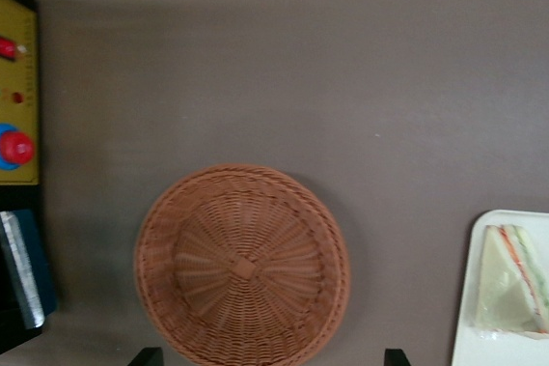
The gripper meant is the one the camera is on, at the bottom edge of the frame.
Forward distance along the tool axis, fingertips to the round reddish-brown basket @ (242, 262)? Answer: 36.6 cm
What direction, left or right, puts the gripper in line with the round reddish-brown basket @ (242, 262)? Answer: left
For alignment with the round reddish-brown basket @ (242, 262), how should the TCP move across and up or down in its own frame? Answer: left: 7.4 cm / down: 4.9 cm
